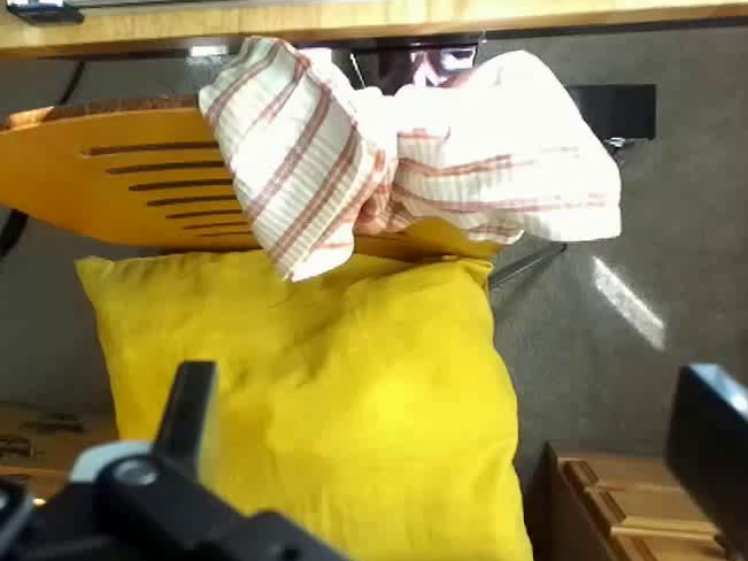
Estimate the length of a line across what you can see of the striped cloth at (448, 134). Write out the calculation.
Physical span: about 22.0 cm
Opposite edges: (229, 165), (579, 116)
Span in the image = sqrt((579 - 229)^2 + (165 - 116)^2) = 353 px
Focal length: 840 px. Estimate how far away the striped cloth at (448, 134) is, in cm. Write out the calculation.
Depth = focal length * physical span / span in the image = 840 * 22.0 / 353 = 52.4 cm
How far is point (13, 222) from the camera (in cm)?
135.3
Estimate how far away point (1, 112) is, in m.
1.355
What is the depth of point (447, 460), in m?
0.771
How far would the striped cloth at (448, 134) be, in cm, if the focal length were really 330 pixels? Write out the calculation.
Depth = focal length * physical span / span in the image = 330 * 22.0 / 353 = 20.6 cm
